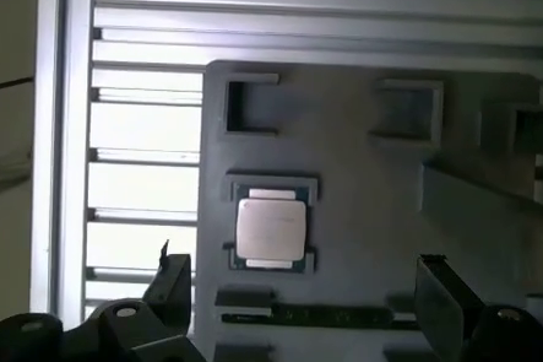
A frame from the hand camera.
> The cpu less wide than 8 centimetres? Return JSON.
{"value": true}
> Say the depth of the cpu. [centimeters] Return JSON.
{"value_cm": 29.8}
